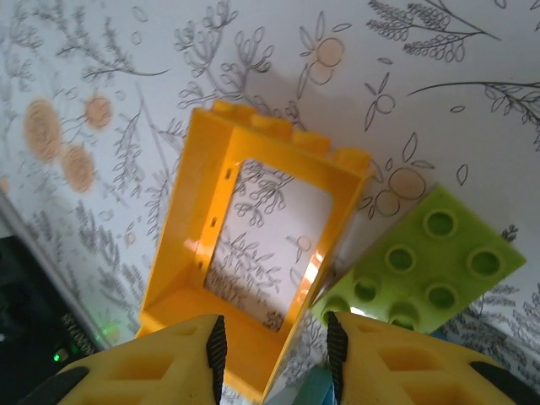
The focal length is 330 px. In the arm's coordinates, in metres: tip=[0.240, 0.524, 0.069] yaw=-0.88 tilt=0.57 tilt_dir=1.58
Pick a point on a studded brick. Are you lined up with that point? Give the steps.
Studded brick: at (422, 261)
Spot straight below the gripper: (313, 291)
Error right in the picture ≈ 0.037 m
Error up in the picture ≈ 0.015 m
Picture right, in the arm's axes = (cos(yaw), sin(yaw)) = (cos(-0.88), sin(-0.88)) = (0.637, -0.771)
Picture up, in the arm's axes = (-sin(yaw), cos(yaw)) = (0.771, 0.637)
Move = error right × picture right + error up × picture up = 0.037 × (0.637, -0.771) + 0.015 × (0.771, 0.637) = (0.035, -0.019) m
Goal = tip + move = (0.240, 0.524) + (0.035, -0.019) = (0.275, 0.505) m
Distance to move = √(0.035² + (-0.019)²) = 0.040 m
Lined up (within 0.02 m)? 0.040 ≥ 0.02, so no
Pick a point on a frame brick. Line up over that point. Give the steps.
Frame brick: at (196, 221)
Spot straight below the gripper: (313, 291)
Error right in the picture ≈ -0.057 m
Error up in the picture ≈ 0.022 m
Picture right, in the arm's axes = (cos(yaw), sin(yaw)) = (cos(-0.88), sin(-0.88)) = (0.637, -0.771)
Picture up, in the arm's axes = (-sin(yaw), cos(yaw)) = (0.771, 0.637)
Move = error right × picture right + error up × picture up = -0.057 × (0.637, -0.771) + 0.022 × (0.771, 0.637) = (-0.019, 0.058) m
Goal = tip + move = (0.240, 0.524) + (-0.019, 0.058) = (0.221, 0.582) m
Distance to move = √((-0.019)² + 0.058²) = 0.061 m
Lined up before the move (within 0.02 m)? 0.061 ≥ 0.02, so no
